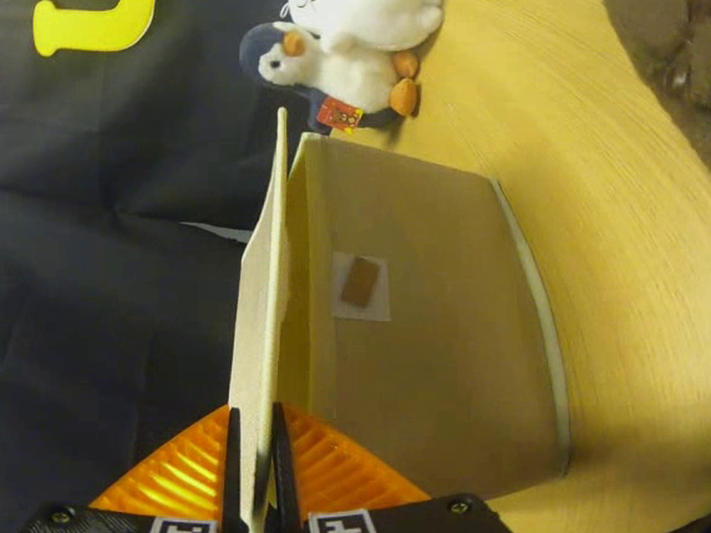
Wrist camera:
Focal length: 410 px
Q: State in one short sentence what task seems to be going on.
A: The gripper seems to be opening or closing the lid of a beige box.
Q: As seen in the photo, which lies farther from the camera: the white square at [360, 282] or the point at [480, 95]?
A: point at [480, 95]
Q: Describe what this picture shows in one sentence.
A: A gripper with orange fingers holds the flat lid of a beige box on a light-wood table, with plush toys, a yellow object and black fabric nearby.
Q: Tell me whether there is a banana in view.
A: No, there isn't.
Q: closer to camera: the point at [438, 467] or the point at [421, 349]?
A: point at [438, 467]
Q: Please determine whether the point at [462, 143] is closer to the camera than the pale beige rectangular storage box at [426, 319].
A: no
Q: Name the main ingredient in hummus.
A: Chickpeas
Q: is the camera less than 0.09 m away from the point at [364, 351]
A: no
